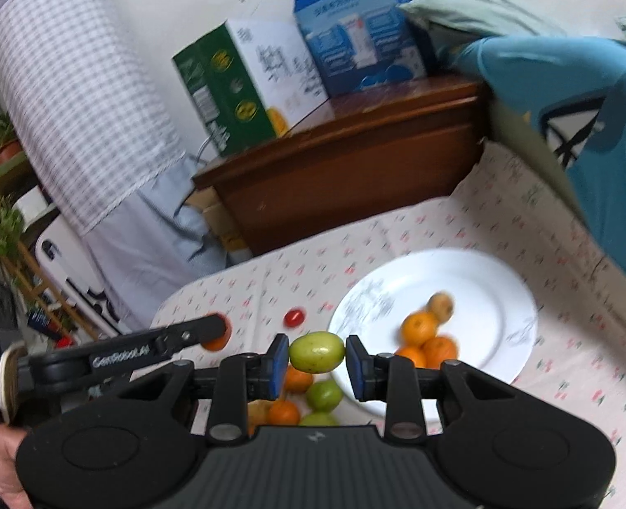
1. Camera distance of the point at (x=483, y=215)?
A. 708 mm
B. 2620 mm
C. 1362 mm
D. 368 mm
D
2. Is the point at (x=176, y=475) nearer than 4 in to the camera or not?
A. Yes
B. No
A
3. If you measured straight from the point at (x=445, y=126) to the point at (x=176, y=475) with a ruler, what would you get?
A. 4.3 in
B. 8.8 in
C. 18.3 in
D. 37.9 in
C
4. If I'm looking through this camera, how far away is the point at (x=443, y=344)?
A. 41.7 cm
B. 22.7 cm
B
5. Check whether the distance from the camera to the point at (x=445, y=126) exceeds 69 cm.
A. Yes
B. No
B
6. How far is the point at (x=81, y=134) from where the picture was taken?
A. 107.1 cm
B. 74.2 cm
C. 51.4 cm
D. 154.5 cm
C
